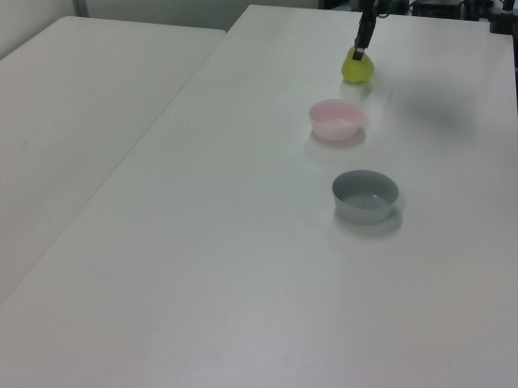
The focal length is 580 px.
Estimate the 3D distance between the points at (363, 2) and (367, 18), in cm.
3.8
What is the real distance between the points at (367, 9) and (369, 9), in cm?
0.4
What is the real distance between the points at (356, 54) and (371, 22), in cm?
8.2
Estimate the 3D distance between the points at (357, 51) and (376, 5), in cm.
11.4
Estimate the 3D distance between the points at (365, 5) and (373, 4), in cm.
2.0
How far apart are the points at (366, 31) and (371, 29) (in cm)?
1.3
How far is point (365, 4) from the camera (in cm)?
132.9
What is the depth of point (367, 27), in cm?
132.3
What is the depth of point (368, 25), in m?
1.322
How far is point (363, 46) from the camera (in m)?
1.346
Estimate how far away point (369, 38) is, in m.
1.333
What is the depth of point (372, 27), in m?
1.320
